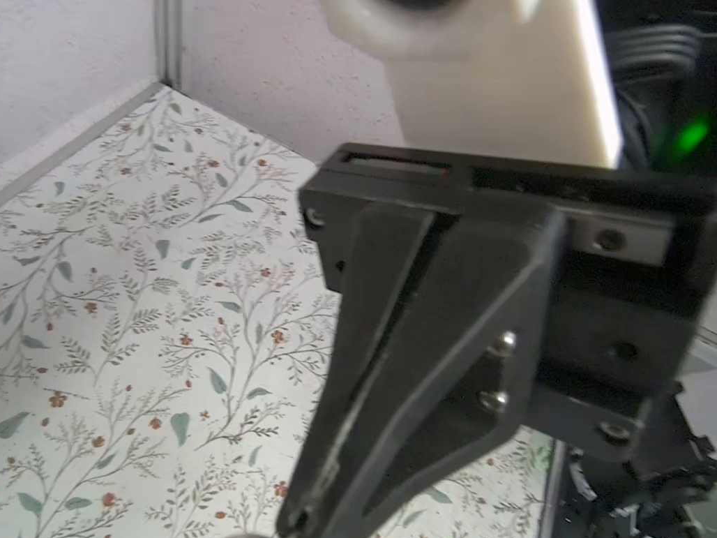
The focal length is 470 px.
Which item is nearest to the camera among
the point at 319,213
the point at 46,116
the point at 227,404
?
the point at 319,213

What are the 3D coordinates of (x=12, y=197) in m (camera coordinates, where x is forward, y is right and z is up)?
(0.534, -0.441, 0.087)

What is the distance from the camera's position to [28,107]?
1.858 ft

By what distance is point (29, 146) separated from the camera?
0.586 meters

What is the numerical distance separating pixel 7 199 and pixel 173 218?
20.8 centimetres

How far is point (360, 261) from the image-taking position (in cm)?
12.5

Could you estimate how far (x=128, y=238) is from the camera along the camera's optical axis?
55.4 centimetres

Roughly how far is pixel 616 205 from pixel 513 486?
18.44 inches

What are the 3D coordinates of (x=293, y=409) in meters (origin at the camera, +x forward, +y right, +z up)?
(0.487, -0.072, -0.142)

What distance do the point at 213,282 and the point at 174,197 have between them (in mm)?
146

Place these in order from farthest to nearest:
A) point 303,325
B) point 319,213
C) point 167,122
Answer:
point 167,122
point 303,325
point 319,213

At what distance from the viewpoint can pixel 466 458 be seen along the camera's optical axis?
0.136 metres

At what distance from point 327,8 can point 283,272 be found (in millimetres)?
517

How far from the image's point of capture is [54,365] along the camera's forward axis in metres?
0.427

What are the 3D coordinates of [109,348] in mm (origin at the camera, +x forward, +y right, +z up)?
(458, -269, -80)

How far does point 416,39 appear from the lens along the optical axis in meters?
0.094

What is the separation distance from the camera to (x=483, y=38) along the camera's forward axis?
0.091 m

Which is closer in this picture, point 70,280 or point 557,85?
point 557,85

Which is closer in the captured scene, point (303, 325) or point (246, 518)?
point (246, 518)

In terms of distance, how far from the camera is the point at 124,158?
634mm

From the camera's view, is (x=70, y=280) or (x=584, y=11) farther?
(x=70, y=280)

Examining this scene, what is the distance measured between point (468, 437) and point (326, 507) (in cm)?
5.4

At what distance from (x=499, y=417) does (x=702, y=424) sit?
383mm
